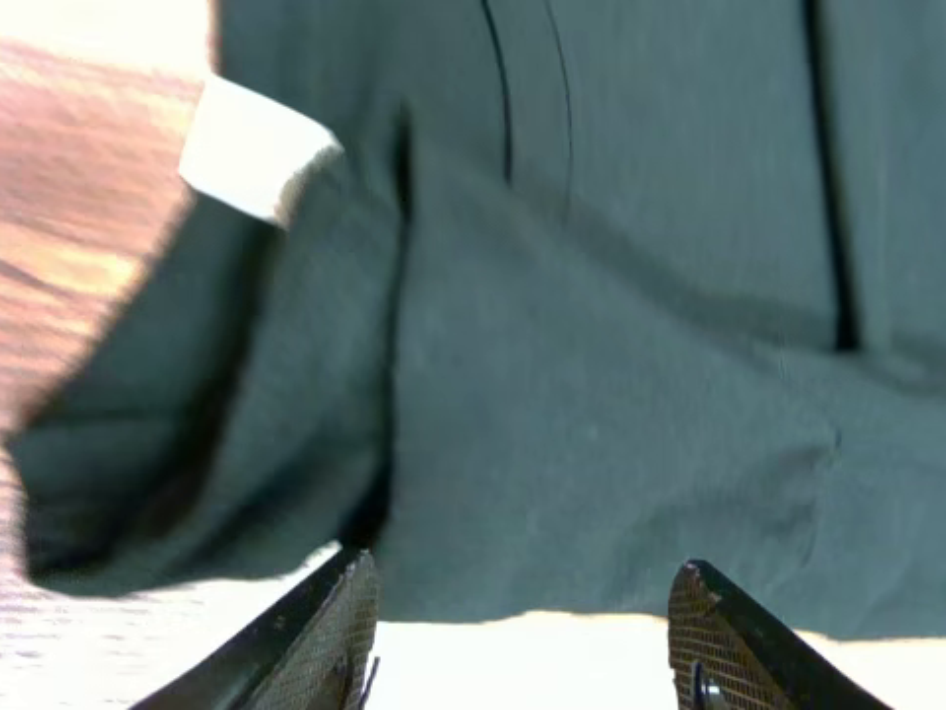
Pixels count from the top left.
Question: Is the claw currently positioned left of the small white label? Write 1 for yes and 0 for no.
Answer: 0

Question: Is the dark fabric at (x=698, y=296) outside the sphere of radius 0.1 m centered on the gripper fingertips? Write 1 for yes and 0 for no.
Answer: 1

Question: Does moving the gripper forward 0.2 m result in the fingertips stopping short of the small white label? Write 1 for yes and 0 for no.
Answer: 0

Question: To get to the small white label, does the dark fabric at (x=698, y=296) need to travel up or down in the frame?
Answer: up

